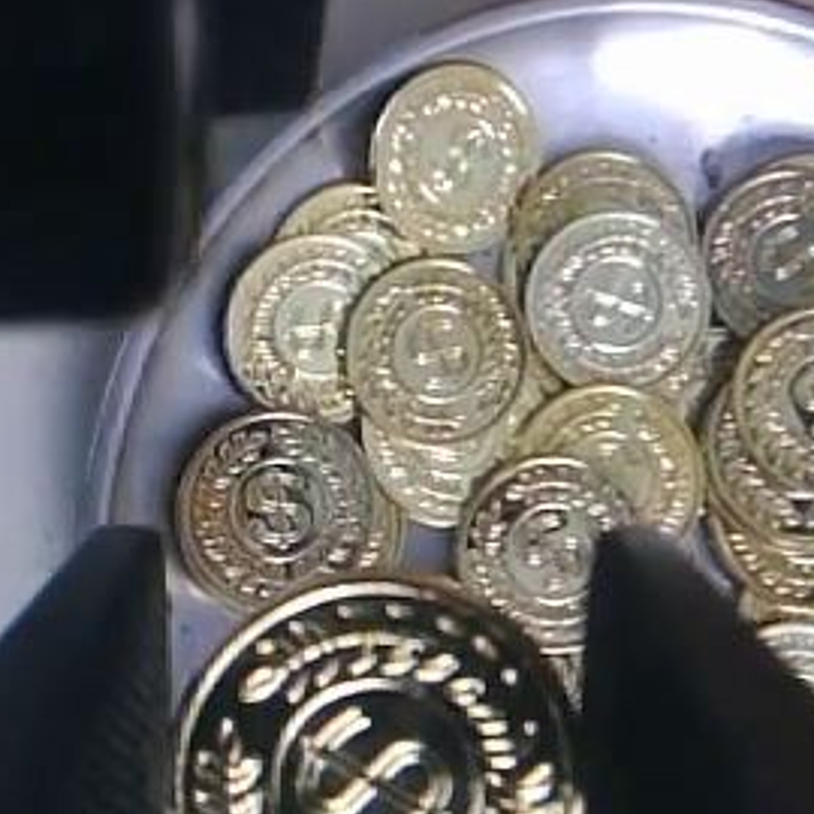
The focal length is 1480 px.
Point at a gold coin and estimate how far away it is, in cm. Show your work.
Location: (453, 140)
Opposite edges: (455, 64), (455, 251)
Apparent size = 251 - 64 = 187 px
True size: about 3.4 cm
Depth = focal length * true size / apparent size = 1480 * 3.4 / 187 = 26.9 cm
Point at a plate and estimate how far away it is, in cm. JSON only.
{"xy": [716, 85], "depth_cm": 28.3}
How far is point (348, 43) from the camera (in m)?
0.283
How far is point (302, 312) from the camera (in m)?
0.268
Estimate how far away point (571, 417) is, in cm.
27.2
